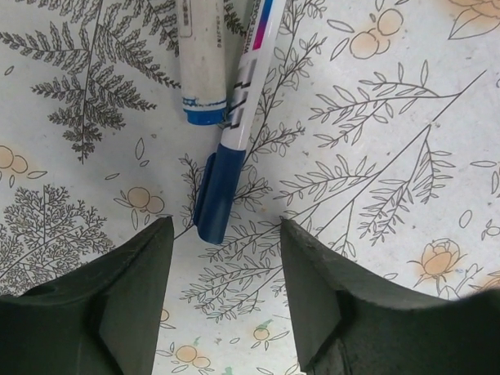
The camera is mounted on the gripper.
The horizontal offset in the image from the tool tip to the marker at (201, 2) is 0.3in to the left.
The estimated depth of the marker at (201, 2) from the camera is 4.3in.
